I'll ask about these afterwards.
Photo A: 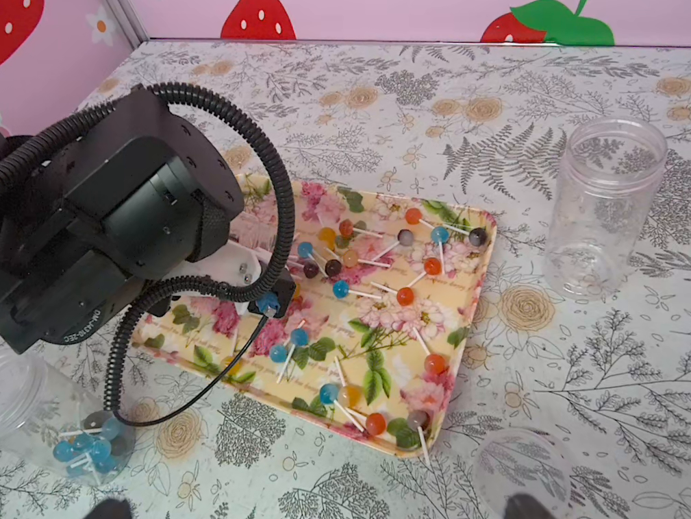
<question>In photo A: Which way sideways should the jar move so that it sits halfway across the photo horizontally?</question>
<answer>left</answer>
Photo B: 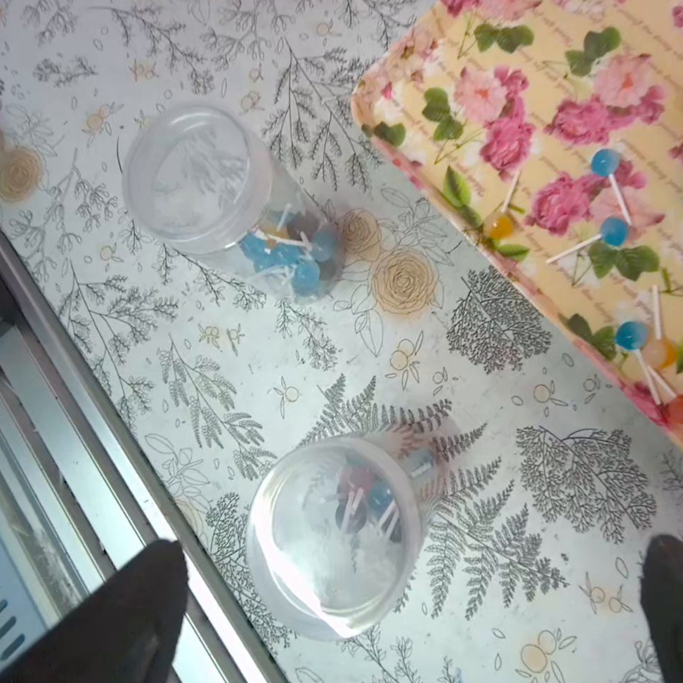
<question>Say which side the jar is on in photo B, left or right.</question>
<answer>left</answer>
